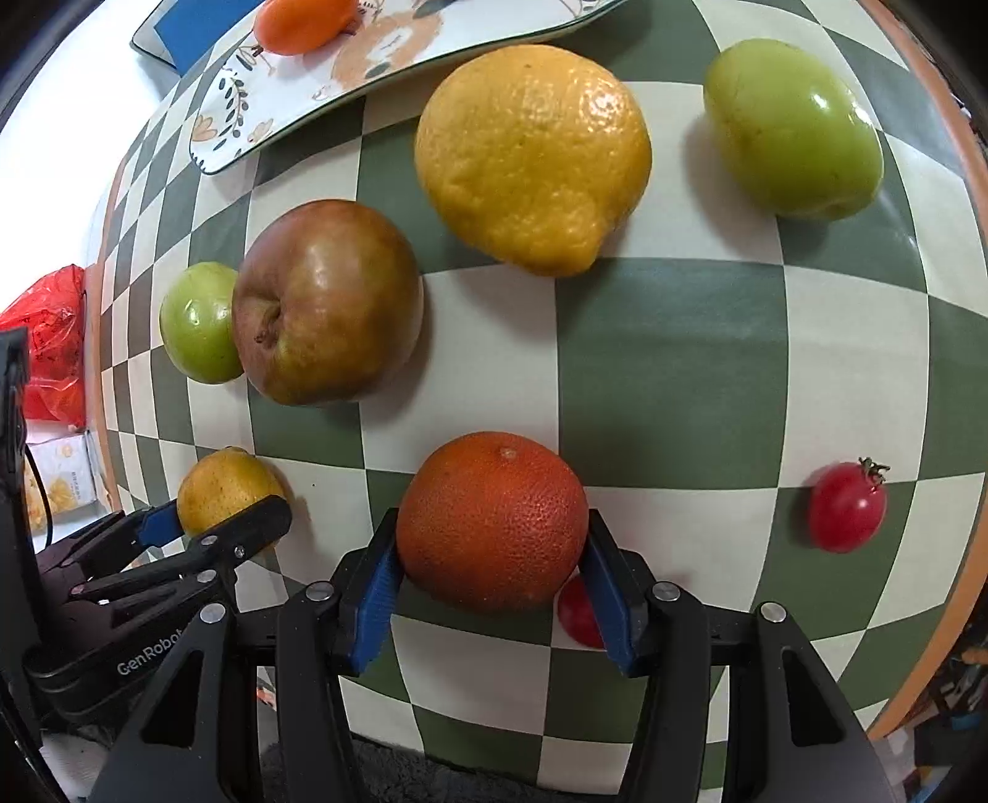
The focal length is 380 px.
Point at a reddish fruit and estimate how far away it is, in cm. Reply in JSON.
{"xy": [492, 517], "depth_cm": 8.5}
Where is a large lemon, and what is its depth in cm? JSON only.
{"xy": [533, 149], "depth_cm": 6.1}
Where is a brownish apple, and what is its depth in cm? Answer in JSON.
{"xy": [327, 294], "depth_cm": 8.5}
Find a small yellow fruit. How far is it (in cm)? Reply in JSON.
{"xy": [228, 480], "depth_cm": 13.7}
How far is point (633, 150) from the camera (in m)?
0.064
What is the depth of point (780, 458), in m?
0.101
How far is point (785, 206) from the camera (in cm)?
7.0
